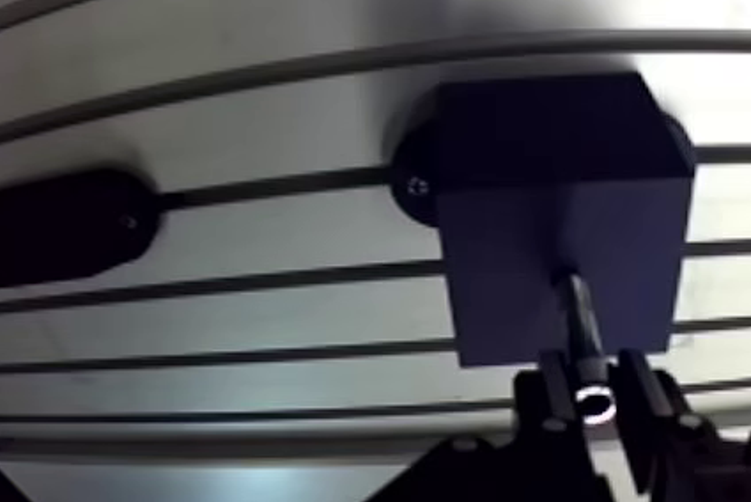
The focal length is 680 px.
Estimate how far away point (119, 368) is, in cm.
34.9
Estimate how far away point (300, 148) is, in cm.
25.6
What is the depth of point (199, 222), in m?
0.28
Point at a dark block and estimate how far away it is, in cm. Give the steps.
Location: (564, 167)
Edge pixels: (440, 226), (687, 210)
Apparent span = sqrt((687 - 440)^2 + (226 - 210)^2) = 248 px
True span: about 7.3 cm
Depth = focal length * true span / apparent span = 680 * 7.3 / 248 = 20.0 cm
